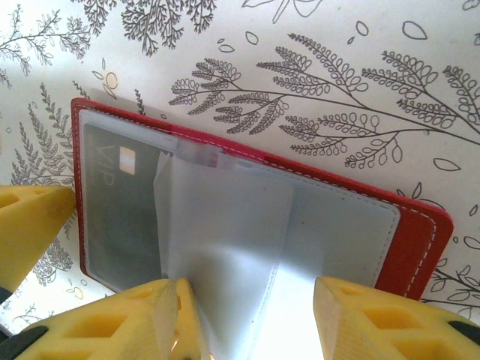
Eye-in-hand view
Q: Of the card holder located at 419,240 and the VIP card located at 124,217, which is farther away from the fingertips on the gripper?
A: VIP card
Q: Given the VIP card located at 124,217, is the sleeve leaf located at 225,225 left or right of it in the image?
A: right
